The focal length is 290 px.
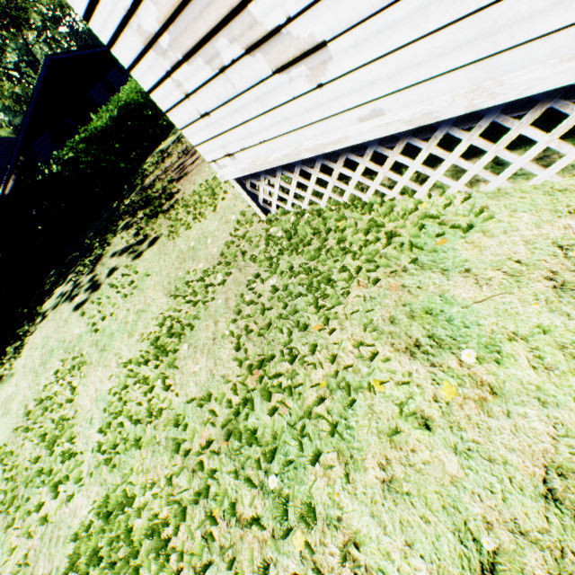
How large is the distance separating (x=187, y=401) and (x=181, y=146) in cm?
1009

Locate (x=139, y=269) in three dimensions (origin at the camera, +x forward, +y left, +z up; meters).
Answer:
(6.19, 3.18, 0.40)

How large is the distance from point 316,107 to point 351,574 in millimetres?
3193

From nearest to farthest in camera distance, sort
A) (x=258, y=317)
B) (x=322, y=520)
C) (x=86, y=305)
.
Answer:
1. (x=322, y=520)
2. (x=258, y=317)
3. (x=86, y=305)

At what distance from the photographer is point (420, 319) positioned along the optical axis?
2.16m

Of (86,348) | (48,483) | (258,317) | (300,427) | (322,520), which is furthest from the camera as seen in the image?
(86,348)

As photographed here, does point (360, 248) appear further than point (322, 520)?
Yes

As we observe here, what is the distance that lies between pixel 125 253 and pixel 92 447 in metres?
4.78

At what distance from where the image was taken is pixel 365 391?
2.04 m

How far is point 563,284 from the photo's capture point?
181 centimetres

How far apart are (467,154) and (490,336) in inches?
80.8

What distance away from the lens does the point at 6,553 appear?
11.0 ft

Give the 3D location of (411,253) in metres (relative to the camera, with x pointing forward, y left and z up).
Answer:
(2.55, -1.10, 0.30)

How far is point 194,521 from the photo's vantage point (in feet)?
6.96

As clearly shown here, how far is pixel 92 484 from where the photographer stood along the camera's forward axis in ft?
10.8

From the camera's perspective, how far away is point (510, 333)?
180 centimetres

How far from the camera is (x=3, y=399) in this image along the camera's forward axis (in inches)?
234

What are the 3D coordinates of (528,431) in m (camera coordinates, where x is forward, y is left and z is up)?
(1.51, -1.27, -0.76)

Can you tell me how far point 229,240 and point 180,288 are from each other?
1.11 m

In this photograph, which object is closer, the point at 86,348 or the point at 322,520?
the point at 322,520

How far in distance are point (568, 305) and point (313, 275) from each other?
1931mm

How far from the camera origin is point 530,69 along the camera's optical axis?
166cm

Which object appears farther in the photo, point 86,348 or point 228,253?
point 86,348
